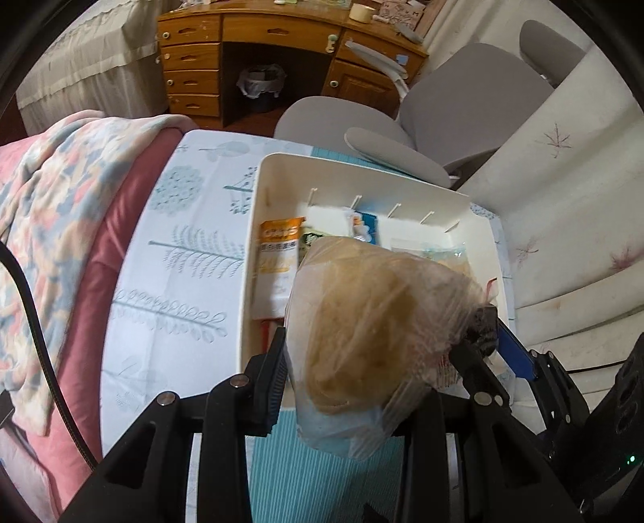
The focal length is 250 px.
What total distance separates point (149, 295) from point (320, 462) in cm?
28.0

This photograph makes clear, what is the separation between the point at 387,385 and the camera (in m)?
0.070

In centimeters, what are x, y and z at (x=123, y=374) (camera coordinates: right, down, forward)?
(-23.1, 11.9, 20.2)

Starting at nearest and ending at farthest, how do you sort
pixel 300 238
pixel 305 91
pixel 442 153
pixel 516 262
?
pixel 300 238 < pixel 516 262 < pixel 442 153 < pixel 305 91

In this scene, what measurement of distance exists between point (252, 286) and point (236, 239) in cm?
9.2

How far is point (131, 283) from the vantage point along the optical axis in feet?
0.777

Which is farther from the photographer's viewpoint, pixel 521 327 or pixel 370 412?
pixel 521 327

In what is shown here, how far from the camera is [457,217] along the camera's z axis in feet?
1.090

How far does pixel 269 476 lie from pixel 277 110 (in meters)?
1.568

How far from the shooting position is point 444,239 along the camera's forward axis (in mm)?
359

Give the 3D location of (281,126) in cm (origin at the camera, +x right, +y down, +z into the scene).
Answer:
(-11.5, -42.4, 62.0)

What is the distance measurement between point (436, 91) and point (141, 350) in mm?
877

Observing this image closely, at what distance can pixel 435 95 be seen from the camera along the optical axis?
1.716 ft

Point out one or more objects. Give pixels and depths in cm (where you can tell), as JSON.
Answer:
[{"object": "leaf-patterned bench", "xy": [181, 250], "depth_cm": 26.5}, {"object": "white bin", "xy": [253, 241]}, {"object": "clear-wrapped pale bun", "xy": [370, 326]}]

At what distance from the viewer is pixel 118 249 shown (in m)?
0.395

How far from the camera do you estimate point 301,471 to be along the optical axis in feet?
0.717

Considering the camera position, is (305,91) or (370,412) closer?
(370,412)

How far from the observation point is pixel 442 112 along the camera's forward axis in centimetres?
49.7
